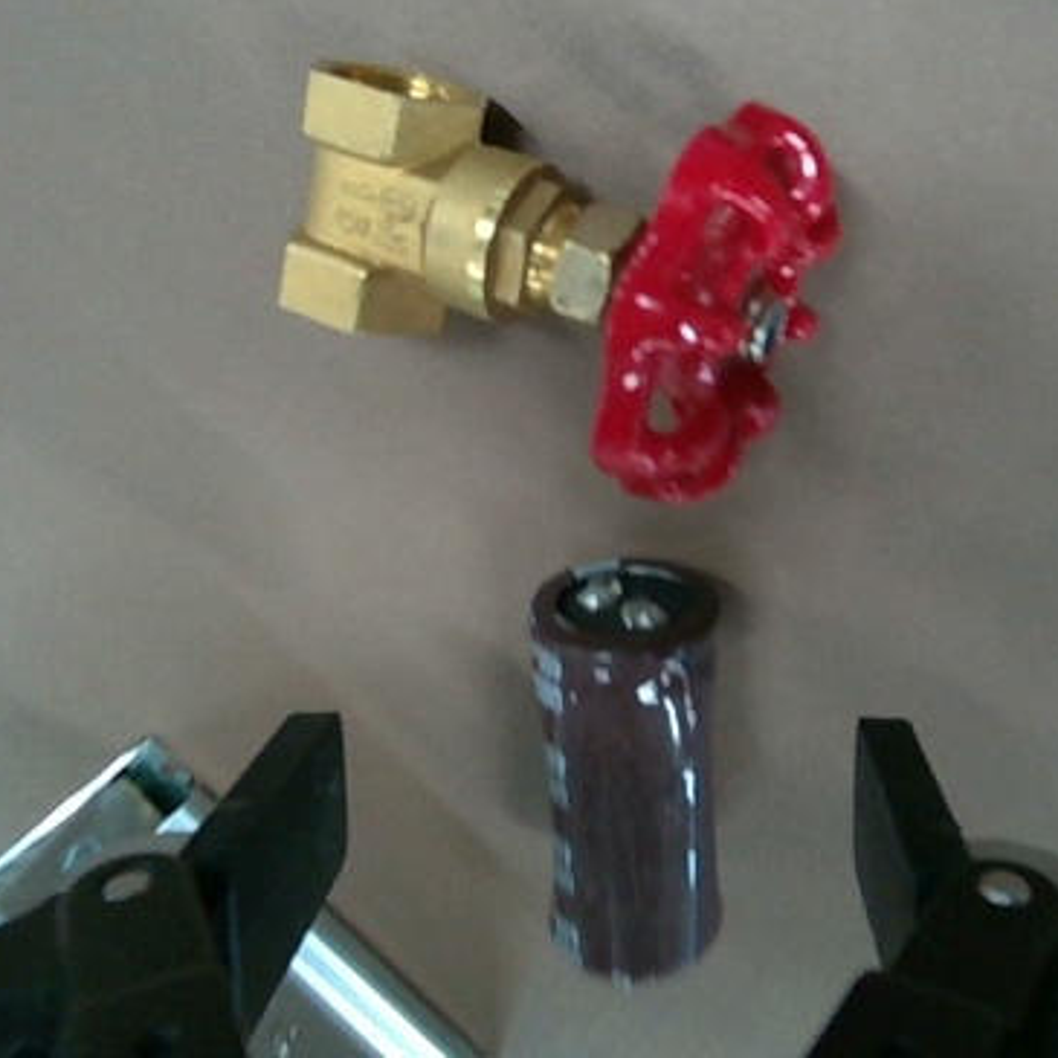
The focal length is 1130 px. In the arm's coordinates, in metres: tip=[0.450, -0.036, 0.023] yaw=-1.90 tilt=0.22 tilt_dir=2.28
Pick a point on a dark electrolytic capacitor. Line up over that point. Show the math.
Dark electrolytic capacitor: pixel (633, 769)
Where the gripper would land: (600, 787)
Offset right in the image ≈ 0.005 m
Offset up in the image ≈ 0.004 m
Image right, in the arm's axes = (cos(yaw), sin(yaw)) = (cos(-1.90), sin(-1.90)) = (-0.323, -0.946)
Image up, in the arm's axes = (-sin(yaw), cos(yaw)) = (0.946, -0.323)
Move = offset right × image right + offset up × image up = 0.005 × (-0.323, -0.946) + 0.004 × (0.946, -0.323) = (0.002, -0.006) m
Goal = tip + move = (0.450, -0.036) + (0.002, -0.006) = (0.452, -0.042) m
Length of the move = √(0.002² + (-0.006)²) = 0.006 m
Lined up already (within 0.02 m)? 0.006 < 0.02, so yes
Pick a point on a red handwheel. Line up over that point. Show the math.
Red handwheel: pixel (700, 308)
Where the gripper would land: (600, 787)
Offset right in the image ≈ 0.017 m
Offset up in the image ≈ 0.078 m
Image right, in the arm's axes = (cos(yaw), sin(yaw)) = (cos(-1.90), sin(-1.90)) = (-0.323, -0.946)
Image up, in the arm's axes = (-sin(yaw), cos(yaw)) = (0.946, -0.323)
Move = offset right × image right + offset up × image up = 0.017 × (-0.323, -0.946) + 0.078 × (0.946, -0.323) = (0.068, -0.041) m
Goal = tip + move = (0.450, -0.036) + (0.068, -0.041) = (0.518, -0.077) m
Length of the move = √(0.068² + (-0.041)²) = 0.079 m
Lined up already (within 0.02 m)? 0.079 ≥ 0.02, so no
